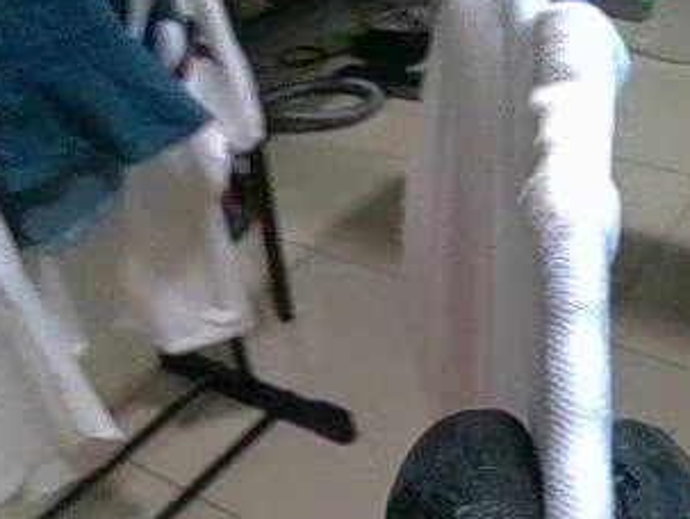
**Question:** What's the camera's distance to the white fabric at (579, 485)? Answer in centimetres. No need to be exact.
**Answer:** Estimated at 7 cm.

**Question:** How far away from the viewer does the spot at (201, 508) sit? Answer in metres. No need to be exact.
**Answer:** Close to 1.21 m.

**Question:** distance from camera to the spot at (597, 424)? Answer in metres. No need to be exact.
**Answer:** Looks like 0.07 m.

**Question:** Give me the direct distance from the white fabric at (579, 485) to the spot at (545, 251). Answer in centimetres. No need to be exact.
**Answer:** About 2 cm apart.

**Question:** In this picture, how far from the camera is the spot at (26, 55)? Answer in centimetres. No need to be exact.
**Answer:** Close to 89 cm.

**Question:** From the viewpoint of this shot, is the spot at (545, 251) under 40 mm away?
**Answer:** nope

